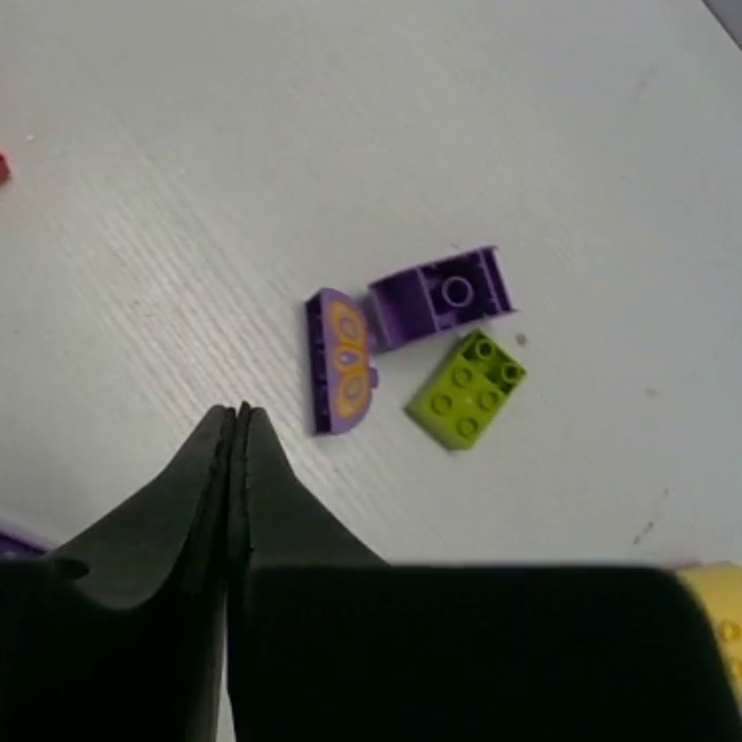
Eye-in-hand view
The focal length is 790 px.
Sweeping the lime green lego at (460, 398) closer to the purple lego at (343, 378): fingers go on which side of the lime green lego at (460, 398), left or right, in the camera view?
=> right
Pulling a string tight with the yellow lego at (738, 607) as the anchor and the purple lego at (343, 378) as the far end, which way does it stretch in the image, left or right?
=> left
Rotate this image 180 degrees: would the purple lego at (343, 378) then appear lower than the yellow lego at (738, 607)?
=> yes
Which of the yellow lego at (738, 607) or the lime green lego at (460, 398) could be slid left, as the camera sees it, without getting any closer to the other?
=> the lime green lego
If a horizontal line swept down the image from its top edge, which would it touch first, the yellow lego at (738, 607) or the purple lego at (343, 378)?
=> the purple lego
